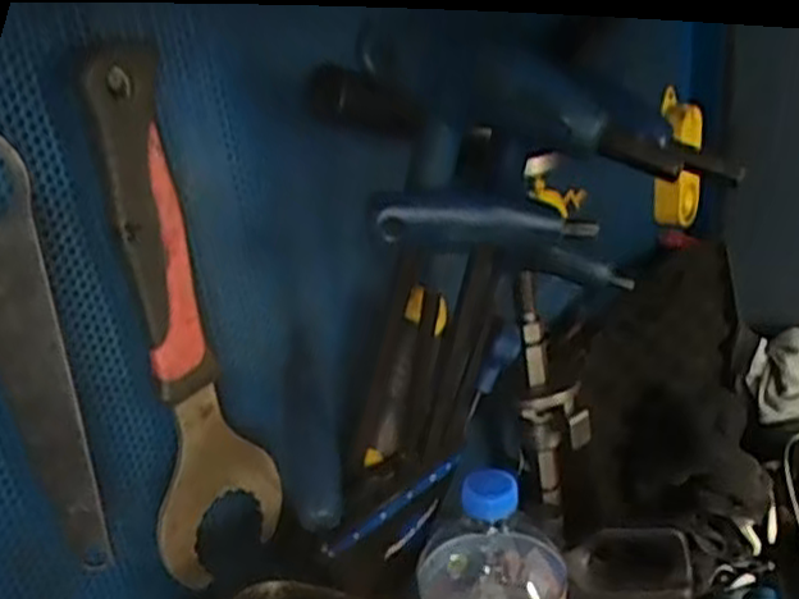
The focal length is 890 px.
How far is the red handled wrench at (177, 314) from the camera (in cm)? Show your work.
Opposite edges: (116, 39), (208, 586)
True size across the view: about 25.3 cm
Size in the image = sqrt((208 - 116)^2 + (586 - 39)^2) = 555 px
Distance from the camera = focal length * true size / size in the image = 890 * 25.3 / 555 = 40.6 cm
